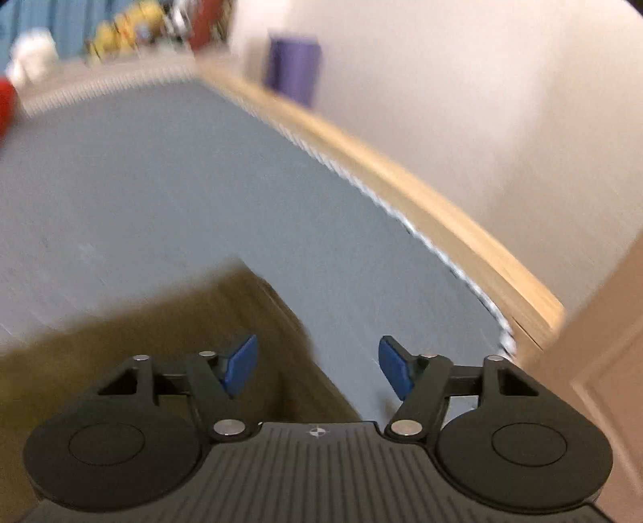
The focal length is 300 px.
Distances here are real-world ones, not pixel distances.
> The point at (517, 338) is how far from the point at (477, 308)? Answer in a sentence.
As the crow flies, the point at (477, 308) to the point at (517, 338) is 3 inches.
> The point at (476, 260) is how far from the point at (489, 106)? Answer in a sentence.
As the crow flies, the point at (489, 106) to the point at (476, 260) is 21 inches.
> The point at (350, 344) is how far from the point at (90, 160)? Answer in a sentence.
As the crow flies, the point at (90, 160) to the point at (350, 344) is 23 inches.
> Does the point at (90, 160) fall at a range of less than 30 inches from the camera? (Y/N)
Y
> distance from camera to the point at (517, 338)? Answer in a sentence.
The range from the camera to the point at (517, 338) is 13 inches.
